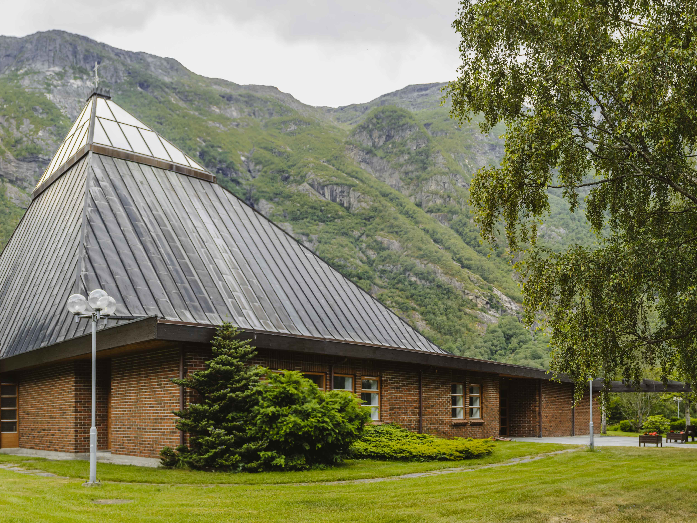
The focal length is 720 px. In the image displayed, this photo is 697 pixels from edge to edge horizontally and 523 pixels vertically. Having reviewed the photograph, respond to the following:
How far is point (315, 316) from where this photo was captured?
945 inches

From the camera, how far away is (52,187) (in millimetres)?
30009

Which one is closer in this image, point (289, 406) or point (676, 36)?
point (676, 36)

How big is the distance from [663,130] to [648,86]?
2.59ft

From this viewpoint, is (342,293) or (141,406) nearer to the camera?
(141,406)

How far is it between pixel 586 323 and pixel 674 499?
11.4 feet

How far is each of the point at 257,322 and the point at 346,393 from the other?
5125mm

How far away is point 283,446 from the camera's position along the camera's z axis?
51.3 ft

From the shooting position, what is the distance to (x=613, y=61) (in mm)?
13014

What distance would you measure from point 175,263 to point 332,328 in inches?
224

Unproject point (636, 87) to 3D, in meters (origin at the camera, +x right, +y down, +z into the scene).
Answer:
(4.68, -2.85, 12.17)

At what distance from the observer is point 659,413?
173 ft

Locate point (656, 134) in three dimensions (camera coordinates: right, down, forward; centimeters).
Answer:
(517, -215, 1261)

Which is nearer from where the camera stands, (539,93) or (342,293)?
(539,93)

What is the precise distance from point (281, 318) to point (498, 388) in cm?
1271

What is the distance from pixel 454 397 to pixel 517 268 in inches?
559

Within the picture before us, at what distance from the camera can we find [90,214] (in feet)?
72.6

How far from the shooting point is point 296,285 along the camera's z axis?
25.1 meters

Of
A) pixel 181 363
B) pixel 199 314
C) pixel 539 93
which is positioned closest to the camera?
pixel 539 93

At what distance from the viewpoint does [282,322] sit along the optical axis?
2218 cm

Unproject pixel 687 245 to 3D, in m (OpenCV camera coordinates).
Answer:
(6.09, -0.28, 13.53)

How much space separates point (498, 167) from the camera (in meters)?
17.4

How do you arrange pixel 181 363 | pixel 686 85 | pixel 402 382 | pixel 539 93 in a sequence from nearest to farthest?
pixel 686 85 < pixel 539 93 < pixel 181 363 < pixel 402 382
